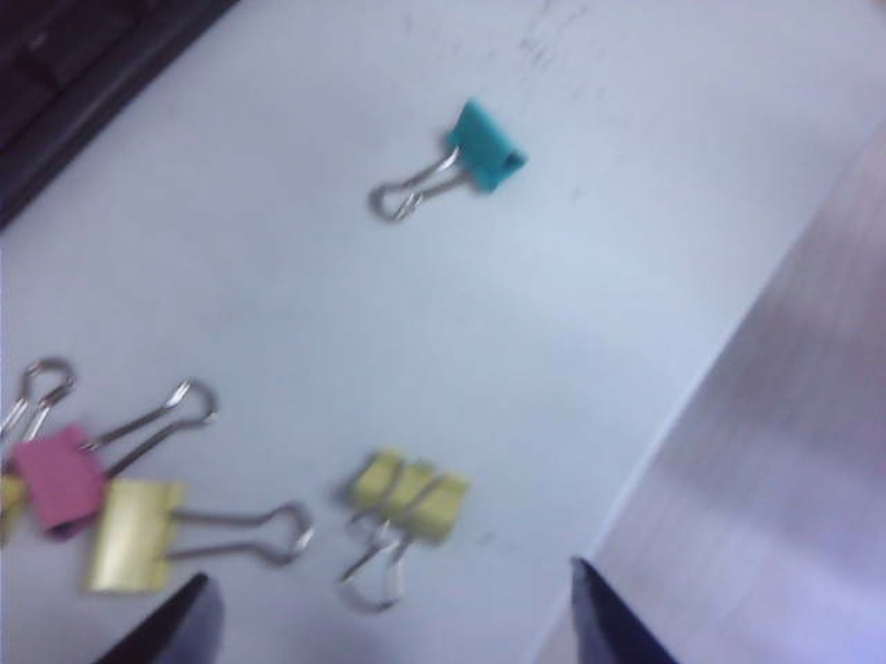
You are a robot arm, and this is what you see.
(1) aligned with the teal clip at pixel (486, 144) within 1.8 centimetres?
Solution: no
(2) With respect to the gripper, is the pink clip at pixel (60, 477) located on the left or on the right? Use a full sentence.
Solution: Compared with the jaws, the pink clip at pixel (60, 477) is off to the left.
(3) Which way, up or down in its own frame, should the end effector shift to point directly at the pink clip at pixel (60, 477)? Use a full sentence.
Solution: In the gripper's frame, the vertical direction toward the pink clip at pixel (60, 477) is down.
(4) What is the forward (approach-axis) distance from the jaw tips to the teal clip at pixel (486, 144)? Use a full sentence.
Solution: Looking down the gripper's axis, the fingertips are behind the teal clip at pixel (486, 144) by 13.8 centimetres.
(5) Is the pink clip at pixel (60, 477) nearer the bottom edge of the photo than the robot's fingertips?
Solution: No.
